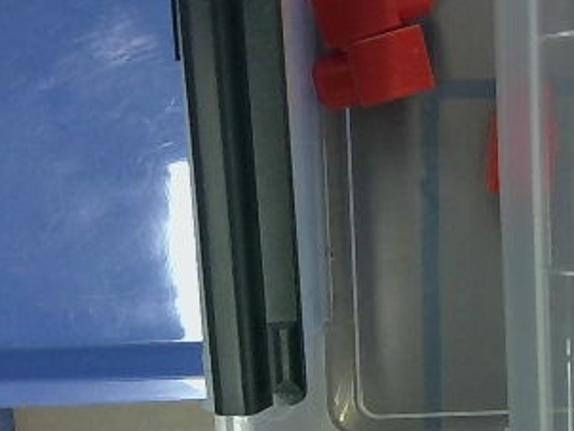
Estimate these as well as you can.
The distance between the camera and the spot at pixel [246, 101] comes out to 30 centimetres.
The range from the camera to the spot at pixel [388, 103] is 47 centimetres.
The spot at pixel [105, 422] and the spot at pixel [388, 103] are 24 centimetres apart.
From the spot at pixel [489, 424] to the spot at pixel [466, 154] it is 15 centimetres.
